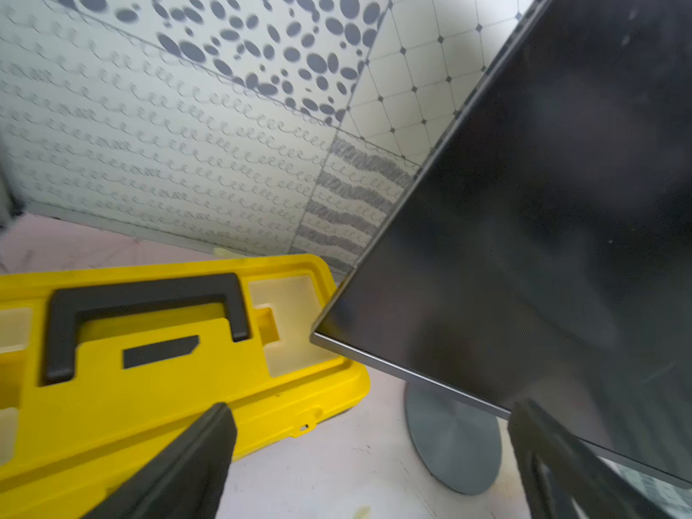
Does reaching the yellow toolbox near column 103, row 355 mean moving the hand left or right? left
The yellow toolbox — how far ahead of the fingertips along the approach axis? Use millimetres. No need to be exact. approx. 91 mm
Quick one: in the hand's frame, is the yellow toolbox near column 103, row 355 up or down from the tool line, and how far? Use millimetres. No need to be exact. down 65 mm
